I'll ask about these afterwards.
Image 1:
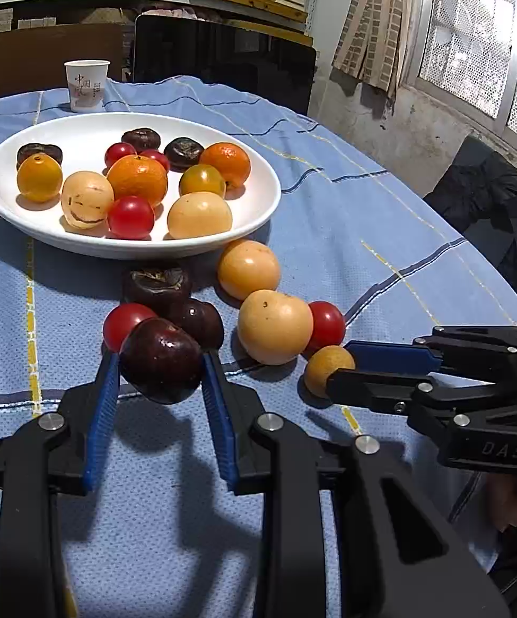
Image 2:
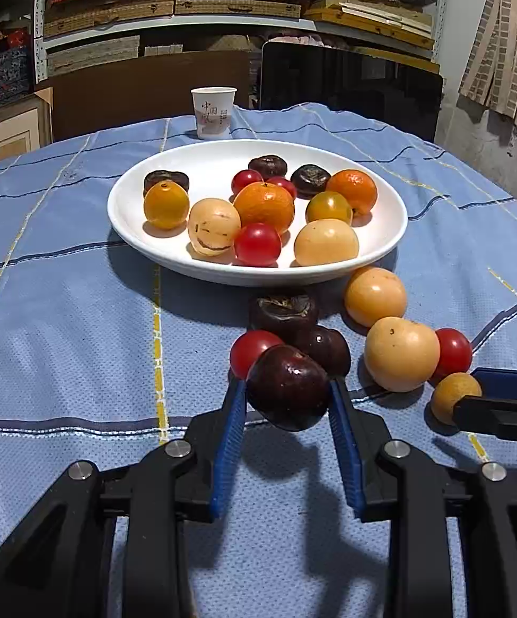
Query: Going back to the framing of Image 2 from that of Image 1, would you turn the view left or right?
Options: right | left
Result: left
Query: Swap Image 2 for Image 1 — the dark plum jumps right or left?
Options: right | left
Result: left
